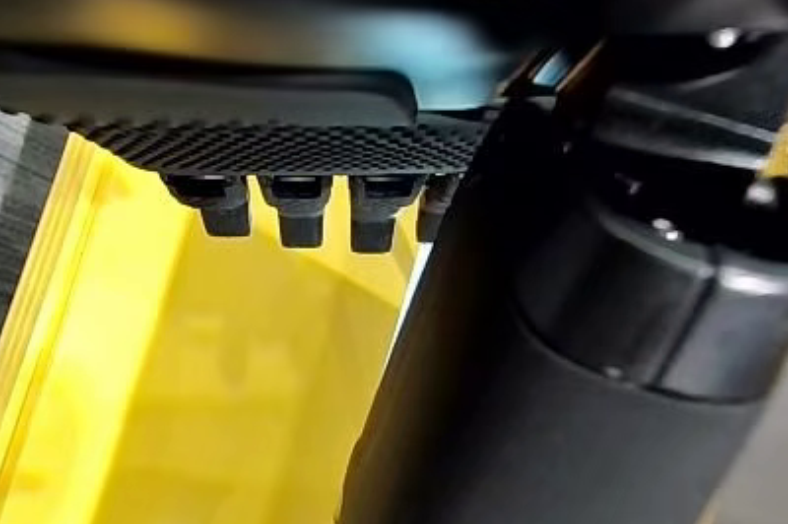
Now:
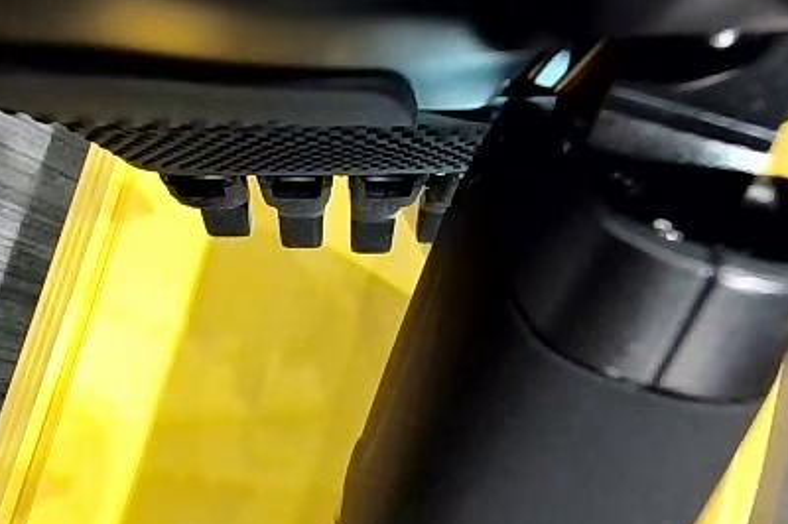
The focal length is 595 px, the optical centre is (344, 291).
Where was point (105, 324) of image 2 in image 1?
[75, 326]
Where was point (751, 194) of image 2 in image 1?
on the gripper
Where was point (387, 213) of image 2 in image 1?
on the gripper
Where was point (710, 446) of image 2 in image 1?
on the gripper
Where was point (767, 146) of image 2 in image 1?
on the gripper
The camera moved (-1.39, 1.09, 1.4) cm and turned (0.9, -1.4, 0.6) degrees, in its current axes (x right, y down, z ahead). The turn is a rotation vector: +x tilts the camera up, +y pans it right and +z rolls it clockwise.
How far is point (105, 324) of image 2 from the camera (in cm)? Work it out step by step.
In image 1: (75, 326)
Lens distortion: small
Without the rotation = (75, 326) rotated by (-0.9, 1.4, -0.6) degrees = (92, 338)
Disparity in y = 338 - 324 = 14 px
Pixels from centre = 338 - 291 = 47 px
Depth = (focal length · move down - pixels from centre · move ahead) / disparity = (595 · 1.09 - 47 · 1.4) / 14 = (648.55 - 65.8) / 14 = 582.75 / 14 = 41.6 cm
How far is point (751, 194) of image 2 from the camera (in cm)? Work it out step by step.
In image 1: it moves with the camera, so can't triangulate
Depth by eye ≈ 4.7 cm
